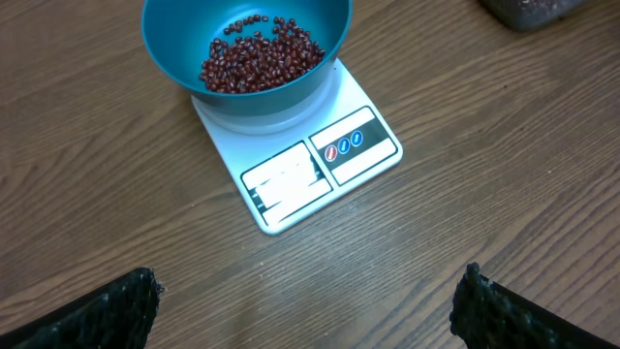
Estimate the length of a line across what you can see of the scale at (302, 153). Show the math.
True size ≈ 15.0 cm
Edges: (229, 169), (363, 91)
Size in the image = √((363 - 229)² + (169 - 91)²) = 155 px
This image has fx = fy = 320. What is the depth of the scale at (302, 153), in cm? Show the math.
Depth = focal length × true size / size in the image = 320 × 15.0 / 155 = 31.0 cm
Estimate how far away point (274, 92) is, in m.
0.227
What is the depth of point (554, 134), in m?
0.314
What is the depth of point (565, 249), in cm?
27.7
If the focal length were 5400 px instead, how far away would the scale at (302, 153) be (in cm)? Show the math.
Depth = focal length × true size / size in the image = 5400 × 15.0 / 155 = 522.6 cm
